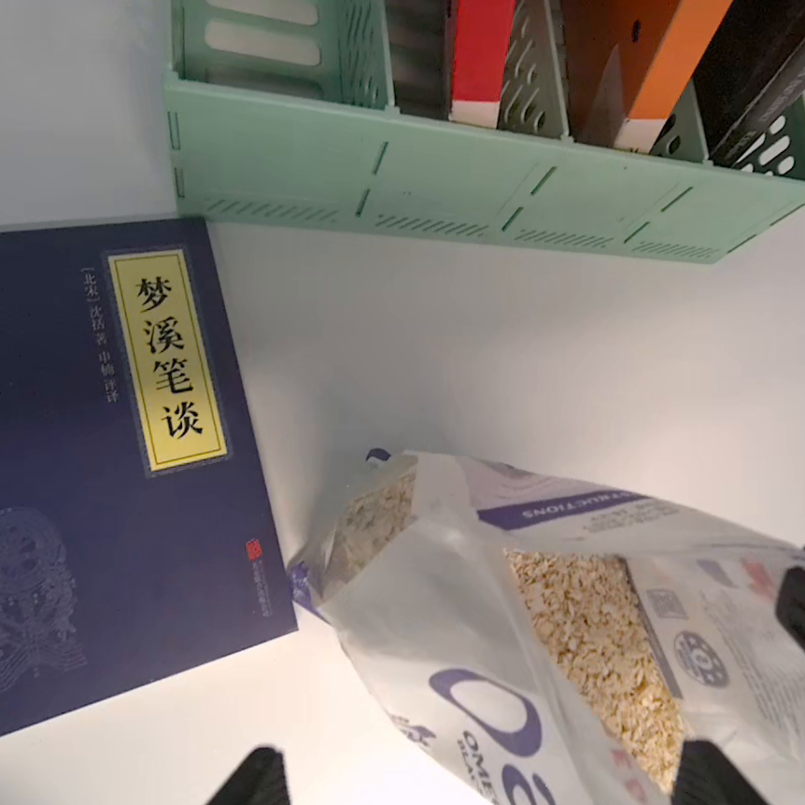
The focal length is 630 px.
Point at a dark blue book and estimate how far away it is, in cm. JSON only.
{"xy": [61, 476], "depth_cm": 25.3}
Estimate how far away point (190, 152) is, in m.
0.25
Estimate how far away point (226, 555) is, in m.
0.27
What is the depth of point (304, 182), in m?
0.28
